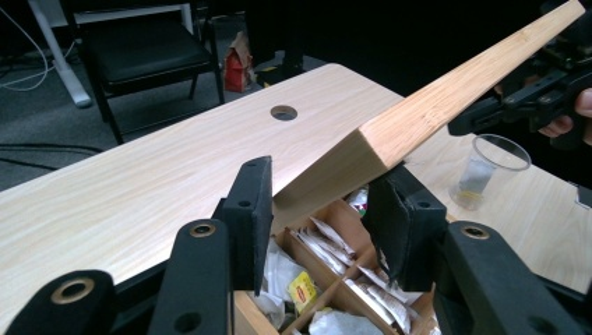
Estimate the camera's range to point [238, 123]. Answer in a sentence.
It's 0.520 m away.
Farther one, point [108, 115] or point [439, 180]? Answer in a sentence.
Point [108, 115], it's more distant.
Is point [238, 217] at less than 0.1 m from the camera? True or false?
true
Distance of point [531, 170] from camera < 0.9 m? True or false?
true
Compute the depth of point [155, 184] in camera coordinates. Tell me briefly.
Approximately 0.405 m.
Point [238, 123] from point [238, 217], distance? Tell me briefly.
~0.462 m
